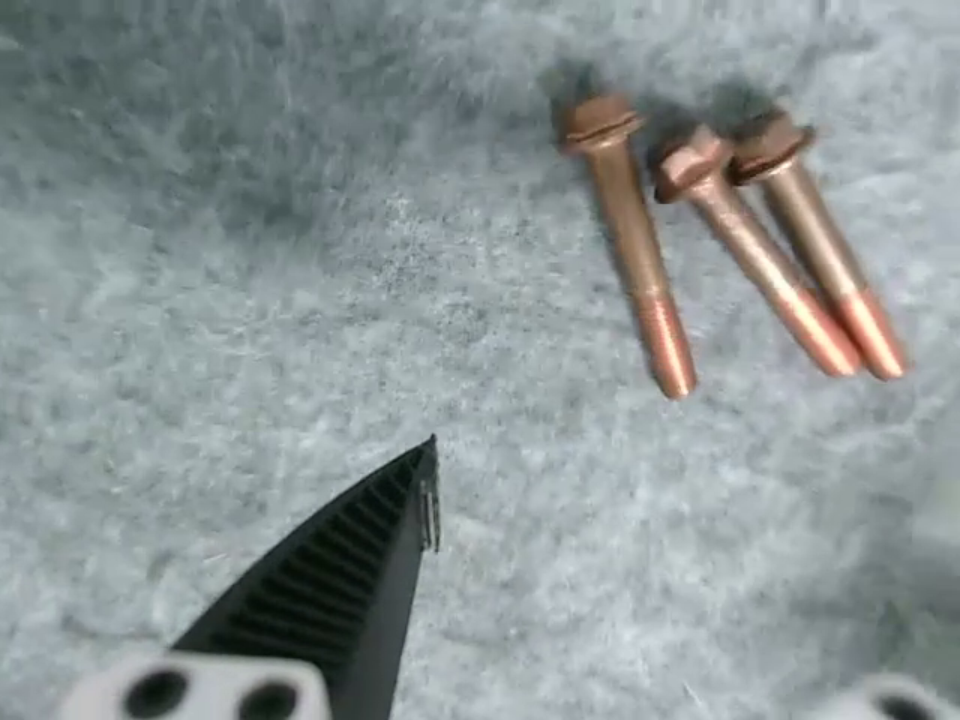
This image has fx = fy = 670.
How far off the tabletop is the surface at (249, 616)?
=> It's 8.8 centimetres up.
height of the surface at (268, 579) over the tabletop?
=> Its height is 8.0 centimetres.
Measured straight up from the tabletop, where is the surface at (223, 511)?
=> Its height is 0.0 centimetres.
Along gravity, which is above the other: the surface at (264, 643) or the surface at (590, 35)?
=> The surface at (264, 643) is higher.
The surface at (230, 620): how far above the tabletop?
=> Its height is 8.8 centimetres.
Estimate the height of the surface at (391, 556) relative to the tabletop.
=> Its height is 7.1 centimetres.
